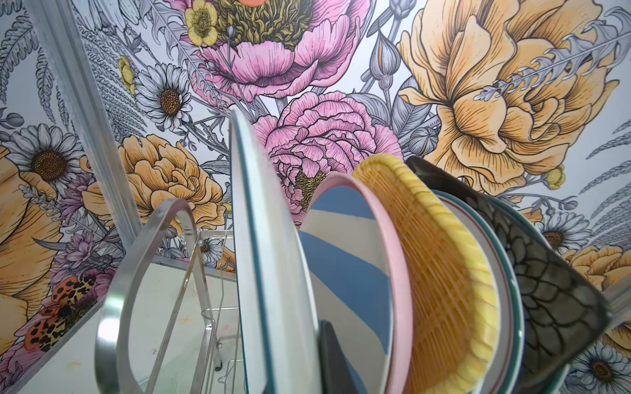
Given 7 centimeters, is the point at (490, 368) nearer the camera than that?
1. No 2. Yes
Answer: 1. No
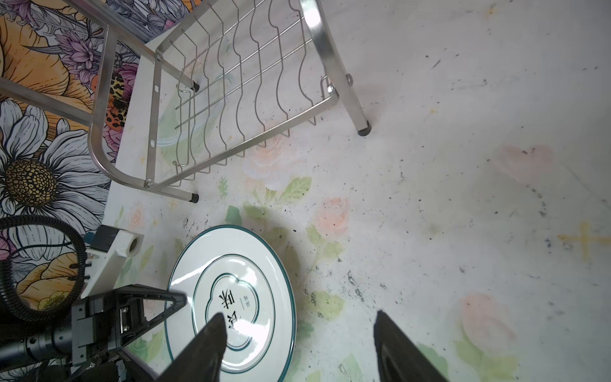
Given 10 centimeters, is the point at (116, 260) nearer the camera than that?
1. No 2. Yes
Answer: 1. No
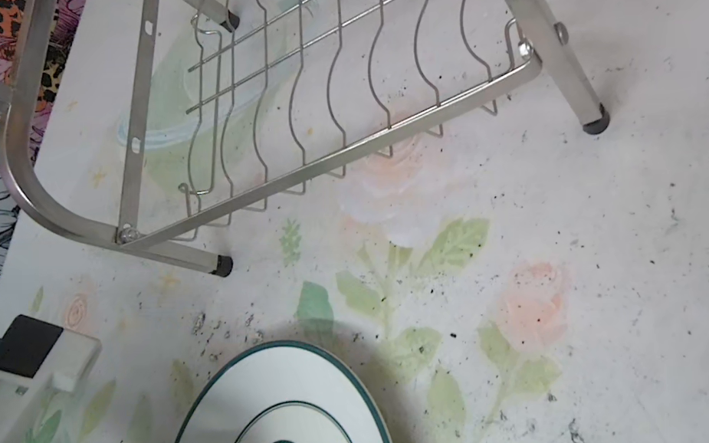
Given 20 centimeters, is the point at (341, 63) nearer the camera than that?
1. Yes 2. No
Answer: 2. No
